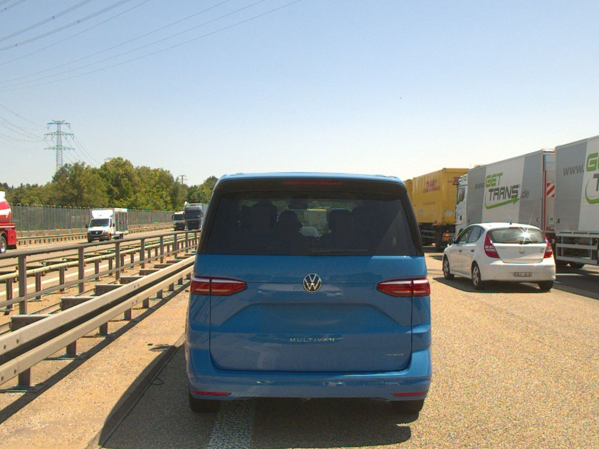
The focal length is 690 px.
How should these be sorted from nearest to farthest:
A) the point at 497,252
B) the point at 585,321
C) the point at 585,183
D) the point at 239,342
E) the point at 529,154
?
the point at 239,342
the point at 585,321
the point at 497,252
the point at 585,183
the point at 529,154

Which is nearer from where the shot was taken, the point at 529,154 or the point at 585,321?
the point at 585,321

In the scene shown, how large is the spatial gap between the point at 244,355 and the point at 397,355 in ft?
3.49

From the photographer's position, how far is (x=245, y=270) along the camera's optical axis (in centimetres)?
479

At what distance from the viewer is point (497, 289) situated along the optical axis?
51.0ft

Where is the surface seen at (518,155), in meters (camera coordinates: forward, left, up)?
(23.57, -7.46, 2.25)

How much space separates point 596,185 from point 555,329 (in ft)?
30.0

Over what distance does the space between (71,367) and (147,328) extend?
2.45 metres

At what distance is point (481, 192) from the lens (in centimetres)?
2784

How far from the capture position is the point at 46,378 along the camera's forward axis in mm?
6321

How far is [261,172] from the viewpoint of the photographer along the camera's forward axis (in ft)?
18.2

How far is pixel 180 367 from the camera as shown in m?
7.26

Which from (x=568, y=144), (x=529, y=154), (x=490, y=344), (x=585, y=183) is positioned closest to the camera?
(x=490, y=344)

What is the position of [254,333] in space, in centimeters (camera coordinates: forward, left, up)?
(480, 31, -72)

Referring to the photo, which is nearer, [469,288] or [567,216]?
[469,288]

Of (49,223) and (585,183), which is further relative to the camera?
(49,223)

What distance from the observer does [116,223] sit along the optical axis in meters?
65.7

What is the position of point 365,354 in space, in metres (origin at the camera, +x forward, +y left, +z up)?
(4.82, -0.46, -0.86)

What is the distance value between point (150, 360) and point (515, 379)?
12.1 ft

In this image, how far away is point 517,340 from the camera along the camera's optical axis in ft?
29.5

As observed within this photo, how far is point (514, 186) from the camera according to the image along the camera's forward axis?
2396 cm

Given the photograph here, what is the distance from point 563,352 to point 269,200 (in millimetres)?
5018

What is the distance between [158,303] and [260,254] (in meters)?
7.50
